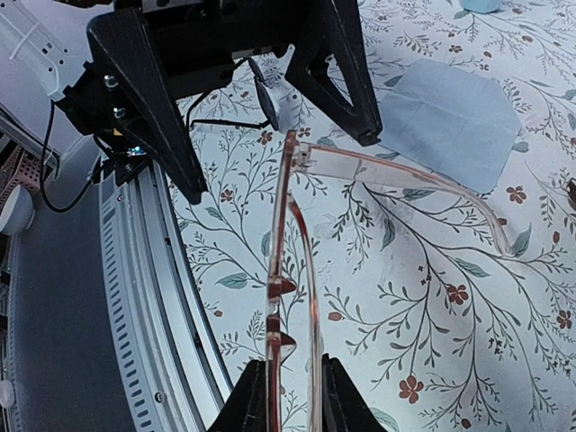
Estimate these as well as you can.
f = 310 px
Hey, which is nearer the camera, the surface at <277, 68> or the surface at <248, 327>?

the surface at <248, 327>

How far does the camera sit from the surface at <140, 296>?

about 29.6cm

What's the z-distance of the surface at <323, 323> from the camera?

about 21.9cm

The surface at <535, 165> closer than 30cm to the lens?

yes

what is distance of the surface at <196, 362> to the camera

about 24.2cm

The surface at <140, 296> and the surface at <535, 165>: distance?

about 40.2cm

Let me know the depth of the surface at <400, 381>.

about 17.9cm

